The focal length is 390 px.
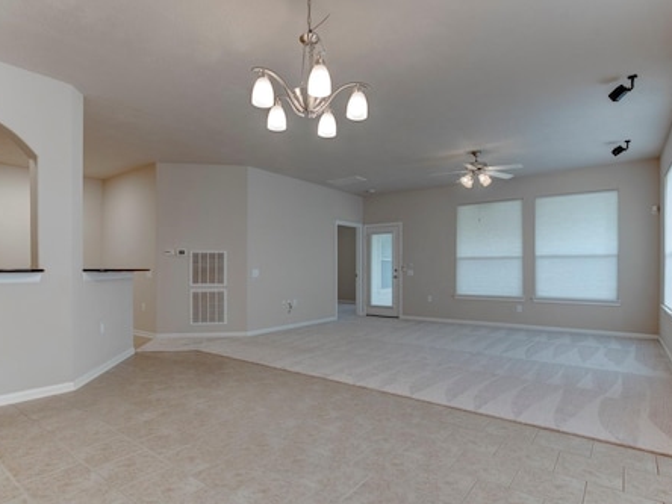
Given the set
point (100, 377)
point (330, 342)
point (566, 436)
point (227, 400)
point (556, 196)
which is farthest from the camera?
point (556, 196)

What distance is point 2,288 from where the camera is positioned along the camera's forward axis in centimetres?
306

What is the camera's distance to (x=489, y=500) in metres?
1.88

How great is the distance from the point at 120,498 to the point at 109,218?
6400mm

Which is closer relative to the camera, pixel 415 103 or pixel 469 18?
pixel 469 18

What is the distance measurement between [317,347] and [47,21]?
171 inches

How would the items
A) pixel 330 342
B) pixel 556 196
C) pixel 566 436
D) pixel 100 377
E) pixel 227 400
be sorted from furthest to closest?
pixel 556 196
pixel 330 342
pixel 100 377
pixel 227 400
pixel 566 436

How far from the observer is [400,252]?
8644 millimetres

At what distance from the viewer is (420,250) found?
8.39 metres

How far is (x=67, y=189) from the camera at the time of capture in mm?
3485

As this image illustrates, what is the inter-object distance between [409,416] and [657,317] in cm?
540

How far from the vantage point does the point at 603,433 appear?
8.69 feet

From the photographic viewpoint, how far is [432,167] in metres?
6.54

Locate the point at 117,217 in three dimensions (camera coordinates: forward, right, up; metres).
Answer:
(6.89, -3.94, 0.60)

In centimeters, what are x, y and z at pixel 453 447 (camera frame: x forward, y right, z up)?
(243, 72, -123)

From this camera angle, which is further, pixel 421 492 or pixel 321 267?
pixel 321 267

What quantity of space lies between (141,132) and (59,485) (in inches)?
157

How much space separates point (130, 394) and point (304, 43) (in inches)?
123

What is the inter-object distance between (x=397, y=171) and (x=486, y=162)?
4.58 ft

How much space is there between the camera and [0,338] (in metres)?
3.02

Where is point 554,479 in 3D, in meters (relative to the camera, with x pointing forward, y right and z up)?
(2.09, 1.15, -1.21)

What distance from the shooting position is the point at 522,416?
292cm

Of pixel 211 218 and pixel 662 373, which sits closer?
pixel 662 373
